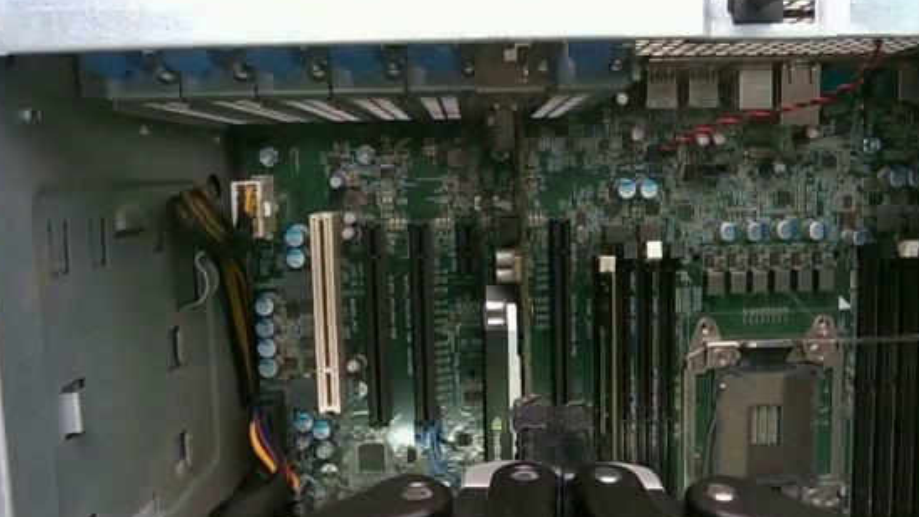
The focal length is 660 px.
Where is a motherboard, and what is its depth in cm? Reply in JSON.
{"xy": [636, 259], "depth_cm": 28.3}
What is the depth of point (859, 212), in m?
0.30
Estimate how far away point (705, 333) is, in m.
0.30
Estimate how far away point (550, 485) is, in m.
0.11
